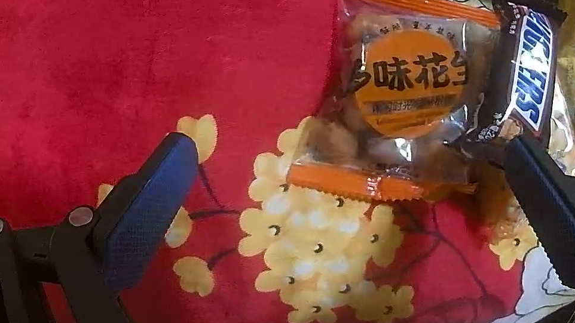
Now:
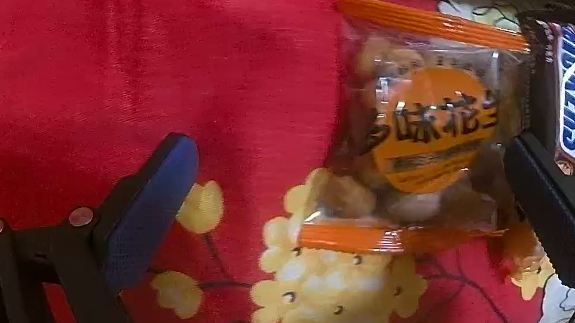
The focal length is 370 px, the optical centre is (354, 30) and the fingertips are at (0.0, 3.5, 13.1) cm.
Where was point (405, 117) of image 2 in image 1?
[383, 67]
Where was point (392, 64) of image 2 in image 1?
[376, 26]
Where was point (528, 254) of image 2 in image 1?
[504, 219]
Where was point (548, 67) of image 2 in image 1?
[510, 38]
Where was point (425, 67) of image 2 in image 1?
[403, 29]
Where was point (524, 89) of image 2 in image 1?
[491, 55]
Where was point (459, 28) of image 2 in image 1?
[437, 5]
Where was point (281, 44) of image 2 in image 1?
[285, 7]
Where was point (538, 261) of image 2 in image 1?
[515, 229]
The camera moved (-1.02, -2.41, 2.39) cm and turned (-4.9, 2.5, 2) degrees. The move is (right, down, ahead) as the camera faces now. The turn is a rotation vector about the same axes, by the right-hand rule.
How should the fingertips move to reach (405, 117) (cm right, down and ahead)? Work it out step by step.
Same point in image 1: (383, 67)
Lens distortion: small
Without the rotation = (383, 67) rotated by (4.9, -2.5, -2) degrees = (367, 34)
Parallax in y = 34 - 117 = -83 px
Pixels from centre = 34 - 30 = 4 px
Depth = (focal length * move down - pixels from centre * move ahead) / parallax = (370 * (-2.41) - 4 * 2.39) / (-83) = (-891.7 - 9.56) / (-83) = -901.26 / (-83) = 10.9 cm
Right of the camera = (x - centre x) * depth / focal length = (405 - 354) * 10.9 / 370 = 1.5 cm
Down from the camera = (y - centre y) * depth / focal length = (117 - 30) * 10.9 / 370 = 2.6 cm
Offset = (right, down, depth) - fingertips = (1.5, 2.6, 10.9) - (0.0, 3.5, 13.1) = (1.5, -0.9, -2.2) cm
Would closing now pinch that exact spot? maybe
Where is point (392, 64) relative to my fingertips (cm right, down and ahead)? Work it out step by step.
Same point in image 1: (376, 26)
Lens distortion: small
Without the rotation = (376, 26) rotated by (4.9, -2.5, -2) degrees = (359, -6)
Parallax in y = -6 - 64 = -70 px
Pixels from centre = -6 - 30 = -36 px
Depth = (focal length * move down - pixels from centre * move ahead) / parallax = (370 * (-2.41) - (-36) * 2.39) / (-70) = (-891.7 - (-86.04)) / (-70) = -805.66 / (-70) = 11.5 cm
Right of the camera = (x - centre x) * depth / focal length = (392 - 354) * 11.5 / 370 = 1.2 cm
Down from the camera = (y - centre y) * depth / focal length = (64 - 30) * 11.5 / 370 = 1.1 cm
Offset = (right, down, depth) - fingertips = (1.2, 1.1, 11.5) - (0.0, 3.5, 13.1) = (1.2, -2.4, -1.6) cm
Would closing now pinch that exact spot? no
